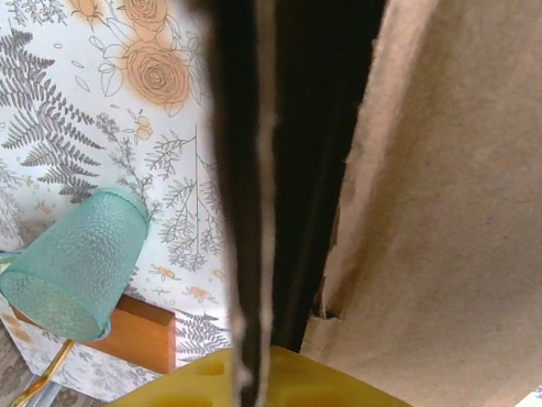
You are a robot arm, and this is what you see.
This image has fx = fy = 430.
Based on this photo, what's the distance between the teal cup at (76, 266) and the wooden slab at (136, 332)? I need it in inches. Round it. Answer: 8 in.
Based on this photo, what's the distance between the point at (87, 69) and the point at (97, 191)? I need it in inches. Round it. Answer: 4 in.
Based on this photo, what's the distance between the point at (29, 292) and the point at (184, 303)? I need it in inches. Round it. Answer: 7 in.
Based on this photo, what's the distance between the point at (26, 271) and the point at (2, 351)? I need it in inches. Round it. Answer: 20 in.
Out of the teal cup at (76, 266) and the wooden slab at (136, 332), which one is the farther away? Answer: The wooden slab.
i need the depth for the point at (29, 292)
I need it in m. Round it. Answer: 0.27 m.
